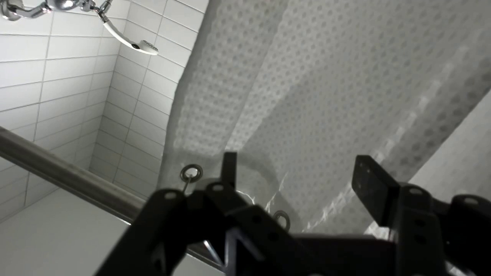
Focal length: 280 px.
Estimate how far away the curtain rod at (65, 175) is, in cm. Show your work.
Actual span: about 2.5 cm
Opposite edges: (60, 187), (72, 164)
Span in pixels = sqrt((72 - 60)^2 + (187 - 164)^2) = 26 px
Depth = focal length * actual span / span in pixels = 280 * 2.5 / 26 = 26.9 cm
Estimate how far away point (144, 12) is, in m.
1.11
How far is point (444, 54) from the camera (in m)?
0.18
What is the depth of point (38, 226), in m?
1.07
